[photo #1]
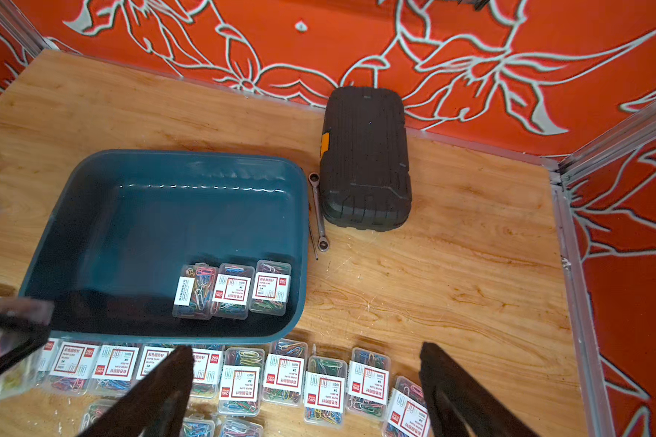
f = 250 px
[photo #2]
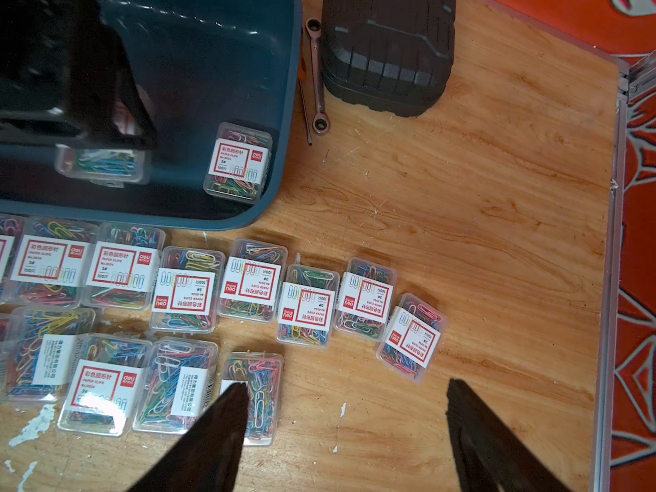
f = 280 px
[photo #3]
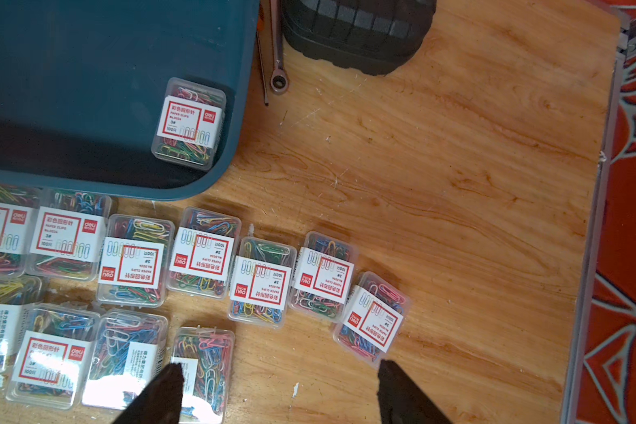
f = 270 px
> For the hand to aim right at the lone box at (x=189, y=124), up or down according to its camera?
Up
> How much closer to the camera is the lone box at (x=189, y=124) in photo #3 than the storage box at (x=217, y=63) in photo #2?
0.068 m
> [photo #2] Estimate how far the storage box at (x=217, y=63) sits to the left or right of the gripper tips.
0.148 m to the left
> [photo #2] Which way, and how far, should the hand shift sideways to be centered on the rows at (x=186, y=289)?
0.145 m to the left
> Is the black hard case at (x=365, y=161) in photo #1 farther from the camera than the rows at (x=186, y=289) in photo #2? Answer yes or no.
Yes
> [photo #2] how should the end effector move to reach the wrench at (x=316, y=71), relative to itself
0.041 m to the left; 0.108 m up; 0.309 m forward
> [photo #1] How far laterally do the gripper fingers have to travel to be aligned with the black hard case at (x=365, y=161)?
0.090 m to the right
